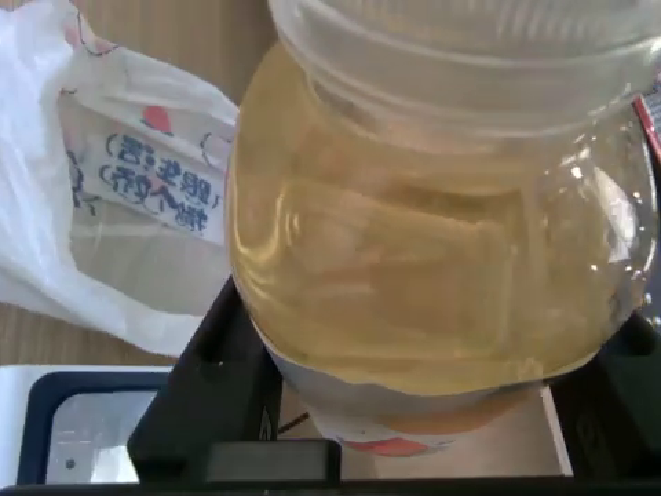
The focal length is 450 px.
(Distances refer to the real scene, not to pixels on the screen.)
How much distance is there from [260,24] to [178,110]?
255mm

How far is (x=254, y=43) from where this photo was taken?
1.780 feet

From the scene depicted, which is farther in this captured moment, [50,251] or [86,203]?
[86,203]

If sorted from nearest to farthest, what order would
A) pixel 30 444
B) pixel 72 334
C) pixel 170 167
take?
pixel 30 444 < pixel 72 334 < pixel 170 167

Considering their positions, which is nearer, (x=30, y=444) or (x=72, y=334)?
(x=30, y=444)

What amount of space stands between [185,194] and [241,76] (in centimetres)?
19.0

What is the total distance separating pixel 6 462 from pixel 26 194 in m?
0.117

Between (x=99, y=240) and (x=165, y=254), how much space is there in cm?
4.8

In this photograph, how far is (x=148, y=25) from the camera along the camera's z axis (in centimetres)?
40.6

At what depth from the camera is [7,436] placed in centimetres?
19.8

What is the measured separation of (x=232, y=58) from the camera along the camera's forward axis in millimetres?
497

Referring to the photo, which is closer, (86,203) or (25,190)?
(25,190)

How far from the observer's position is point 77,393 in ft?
0.745

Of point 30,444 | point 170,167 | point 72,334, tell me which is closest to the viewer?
point 30,444

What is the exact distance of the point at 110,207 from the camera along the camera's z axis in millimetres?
328

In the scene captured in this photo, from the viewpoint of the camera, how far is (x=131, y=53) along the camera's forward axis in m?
0.352

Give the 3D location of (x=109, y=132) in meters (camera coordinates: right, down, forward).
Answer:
(-0.163, -0.085, 0.342)

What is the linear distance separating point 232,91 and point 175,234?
0.648ft

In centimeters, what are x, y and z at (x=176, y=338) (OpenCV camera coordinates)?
(-9.9, 5.9, 29.9)

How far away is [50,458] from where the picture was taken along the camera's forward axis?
209 millimetres

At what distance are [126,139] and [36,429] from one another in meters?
0.217

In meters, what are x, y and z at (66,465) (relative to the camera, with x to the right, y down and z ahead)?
(-0.120, 0.100, 0.214)

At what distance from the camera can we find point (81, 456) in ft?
0.716
